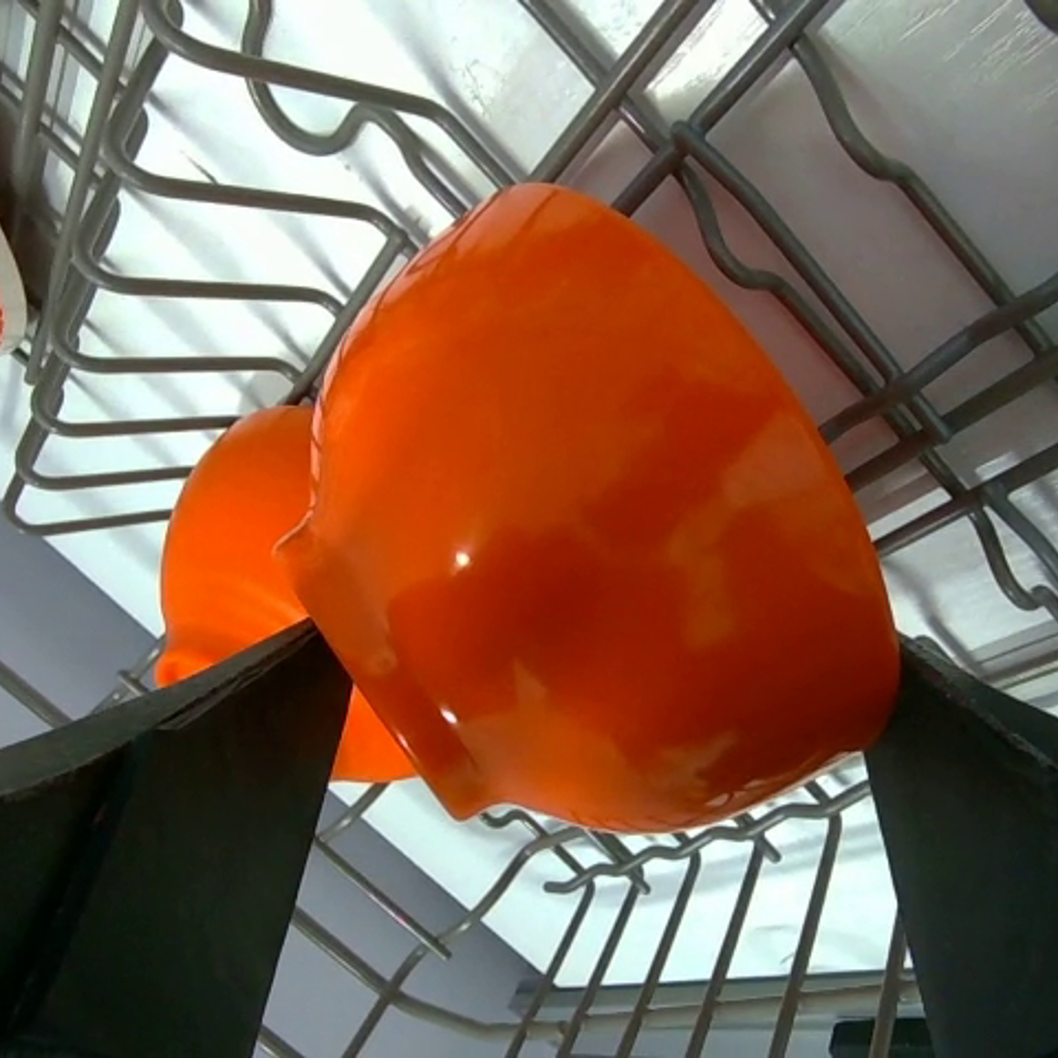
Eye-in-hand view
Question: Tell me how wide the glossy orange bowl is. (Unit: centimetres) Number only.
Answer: 7.0

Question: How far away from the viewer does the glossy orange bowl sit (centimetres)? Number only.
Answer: 10.3

